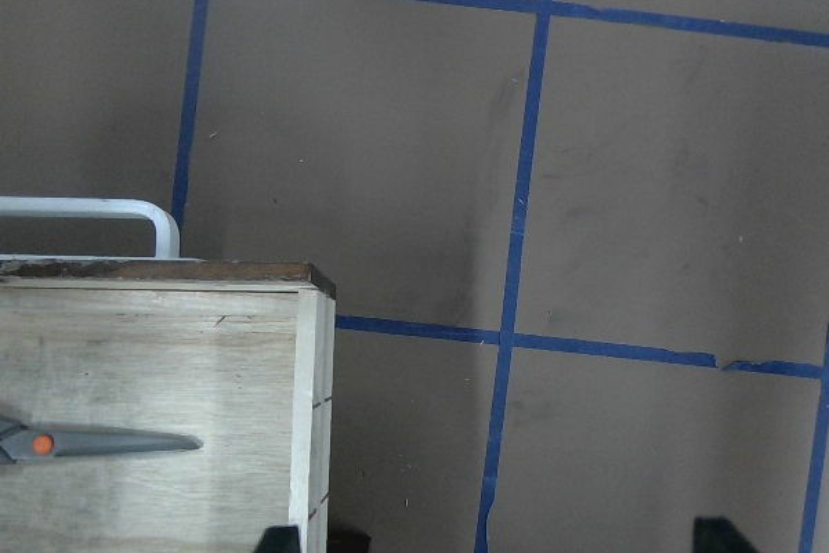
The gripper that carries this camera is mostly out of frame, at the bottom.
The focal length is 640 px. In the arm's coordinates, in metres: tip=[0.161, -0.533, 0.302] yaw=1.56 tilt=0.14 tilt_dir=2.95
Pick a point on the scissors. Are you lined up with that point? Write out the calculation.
Scissors: at (25, 444)
Going straight down, the gripper lands at: (456, 394)
Error right in the picture ≈ -0.233 m
Error up in the picture ≈ -0.007 m
Picture right, in the arm's axes = (cos(yaw), sin(yaw)) = (cos(1.56), sin(1.56)) = (0.011, 1.000)
Picture up, in the arm's axes = (-sin(yaw), cos(yaw)) = (-1.000, 0.011)
Move = error right × picture right + error up × picture up = -0.233 × (0.011, 1.000) + (-0.007) × (-1.000, 0.011) = (0.004, -0.233) m
Goal = tip + move = (0.161, -0.533) + (0.004, -0.233) = (0.165, -0.766) m
Distance to move = √(0.004² + (-0.233)²) = 0.233 m
Lined up (within 0.02 m)? 0.233 ≥ 0.02, so no
